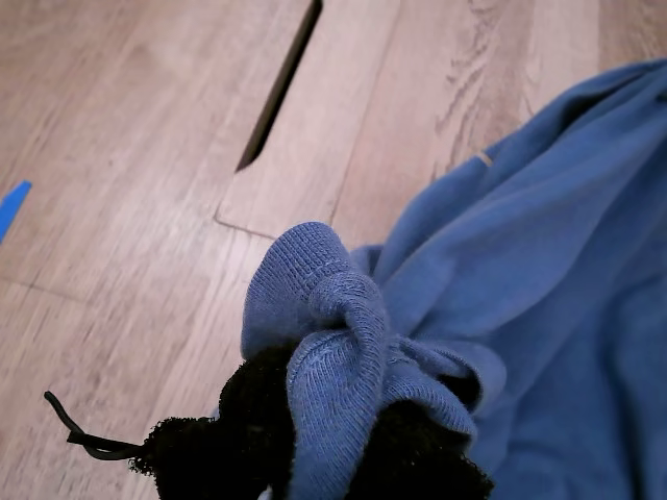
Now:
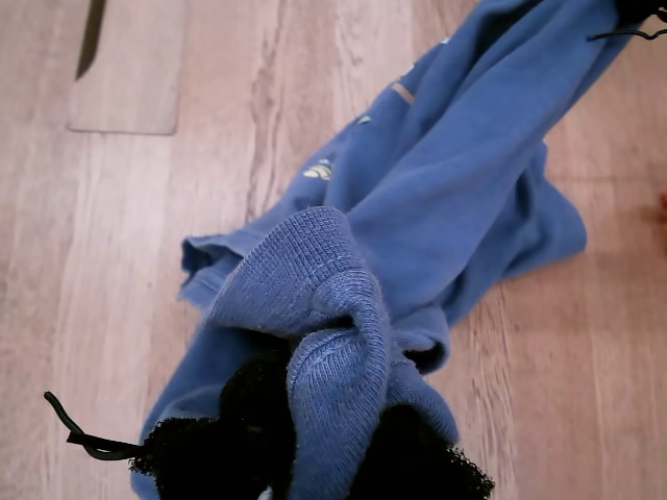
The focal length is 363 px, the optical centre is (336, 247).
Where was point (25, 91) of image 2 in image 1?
[183, 169]
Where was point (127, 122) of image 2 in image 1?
[276, 227]
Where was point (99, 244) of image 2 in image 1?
[212, 357]
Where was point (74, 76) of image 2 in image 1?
[235, 168]
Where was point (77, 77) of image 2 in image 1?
[237, 169]
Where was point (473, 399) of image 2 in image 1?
out of view
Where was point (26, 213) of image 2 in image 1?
[147, 300]
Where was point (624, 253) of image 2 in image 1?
out of view
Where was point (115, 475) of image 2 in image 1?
out of view
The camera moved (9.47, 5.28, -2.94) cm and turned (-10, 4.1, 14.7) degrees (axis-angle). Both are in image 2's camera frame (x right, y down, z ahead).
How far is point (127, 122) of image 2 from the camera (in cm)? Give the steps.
Same point in image 1: (276, 227)
Lens distortion: small
Without the rotation = (276, 227) rotated by (10, -4.1, -14.7) degrees = (236, 182)
Shift in x = 236 - 127 = 109 px
Pixels from centre = 236 - 336 = -100 px
Depth = (focal length × move right - pixels from centre × move ahead) / shift = (363 × 9.47 - (-100) × (-2.94)) / 109 = (3437.61 - 294) / 109 = 3143.61 / 109 = 28.8 cm
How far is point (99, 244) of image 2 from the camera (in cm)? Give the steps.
Same point in image 1: (212, 357)
Lens distortion: small
Without the rotation = (212, 357) rotated by (10, -4.1, -14.7) degrees = (212, 323)
Shift in x = 212 - 99 = 113 px
Pixels from centre = 212 - 336 = -124 px
Depth = (focal length × move right - pixels from centre × move ahead) / shift = (363 × 9.47 - (-124) × (-2.94)) / 113 = (3437.61 - 364.56) / 113 = 3073.05 / 113 = 27.2 cm
